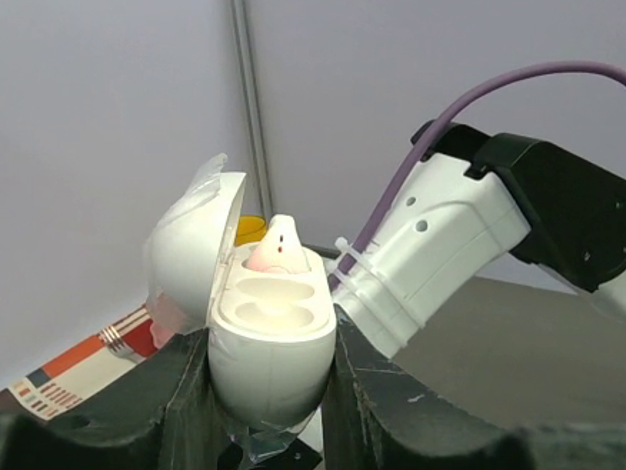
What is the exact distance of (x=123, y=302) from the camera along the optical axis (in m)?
0.921

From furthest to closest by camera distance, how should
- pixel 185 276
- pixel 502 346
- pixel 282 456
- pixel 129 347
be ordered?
pixel 129 347
pixel 502 346
pixel 282 456
pixel 185 276

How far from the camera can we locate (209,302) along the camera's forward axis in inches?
4.29

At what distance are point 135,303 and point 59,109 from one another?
0.347 meters

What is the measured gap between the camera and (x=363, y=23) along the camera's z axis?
3.013 feet

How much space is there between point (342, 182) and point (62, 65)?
525 mm

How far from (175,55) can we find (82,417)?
0.950 metres

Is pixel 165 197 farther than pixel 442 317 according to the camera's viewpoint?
Yes

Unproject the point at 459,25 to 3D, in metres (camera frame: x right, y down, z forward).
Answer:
(0.212, -0.306, 0.836)

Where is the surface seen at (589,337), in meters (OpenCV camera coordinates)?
(0.352, 0.132, 0.736)

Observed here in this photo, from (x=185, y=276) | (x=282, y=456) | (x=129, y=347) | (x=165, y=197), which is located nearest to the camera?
(x=185, y=276)

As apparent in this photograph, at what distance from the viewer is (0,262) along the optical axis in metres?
0.735

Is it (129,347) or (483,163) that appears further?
(129,347)

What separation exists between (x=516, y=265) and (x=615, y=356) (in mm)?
242

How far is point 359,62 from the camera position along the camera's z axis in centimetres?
95.0

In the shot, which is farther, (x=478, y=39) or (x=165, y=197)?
(x=165, y=197)

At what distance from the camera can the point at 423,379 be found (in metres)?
0.687

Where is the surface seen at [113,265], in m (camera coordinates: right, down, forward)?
(-0.328, 0.049, 0.895)

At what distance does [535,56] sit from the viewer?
79.7cm

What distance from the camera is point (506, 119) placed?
0.853 m

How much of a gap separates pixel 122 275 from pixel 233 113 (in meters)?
0.384

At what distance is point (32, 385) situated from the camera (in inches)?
28.75

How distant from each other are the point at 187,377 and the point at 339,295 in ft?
0.739
